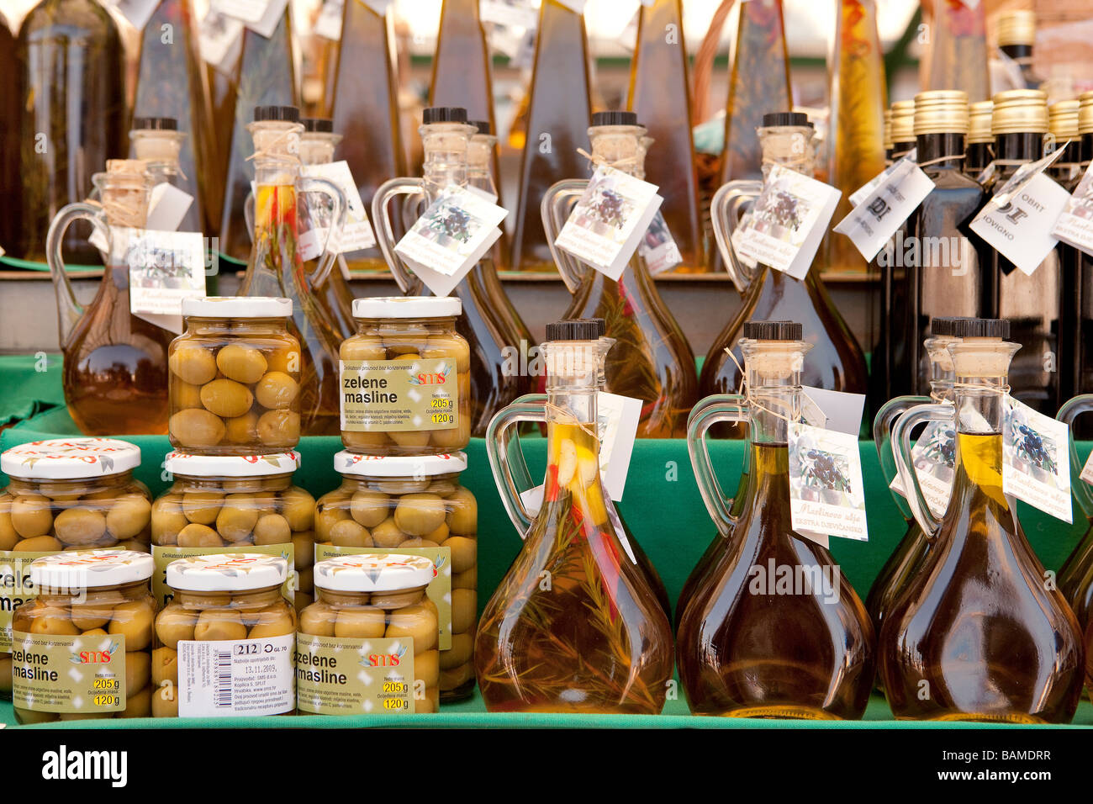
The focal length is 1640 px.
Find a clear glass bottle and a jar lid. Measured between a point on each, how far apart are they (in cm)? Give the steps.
Clear glass bottle: pixel (749, 614), depth ~ 83.9 cm
Jar lid: pixel (232, 464), depth ~ 86.9 cm
Difference in the image plane ~ 28.0 cm
Depth difference = 86.9 - 83.9 = 3.0 cm
Straight-line distance = sqrt(difference in the image plane**2 + depth difference**2) = sqrt(28.0**2 + 3.0**2) = 28.2 cm
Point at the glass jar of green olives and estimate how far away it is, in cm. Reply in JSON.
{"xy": [414, 528], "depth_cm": 87.4}
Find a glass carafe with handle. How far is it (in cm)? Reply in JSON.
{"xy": [979, 574], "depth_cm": 84.2}
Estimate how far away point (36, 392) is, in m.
1.14
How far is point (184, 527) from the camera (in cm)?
87.4
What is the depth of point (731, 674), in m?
0.84
